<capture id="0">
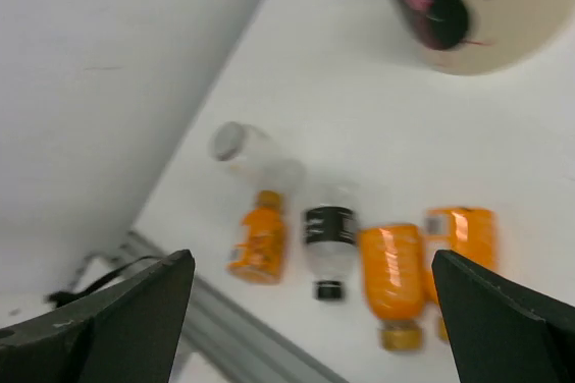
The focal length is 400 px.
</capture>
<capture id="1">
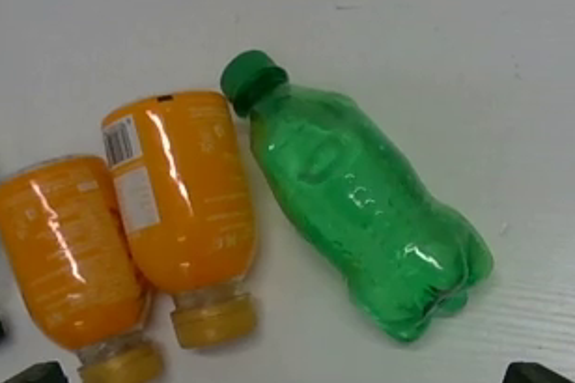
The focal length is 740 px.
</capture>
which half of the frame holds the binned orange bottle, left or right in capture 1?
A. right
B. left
B
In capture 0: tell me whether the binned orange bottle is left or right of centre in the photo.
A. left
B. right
B
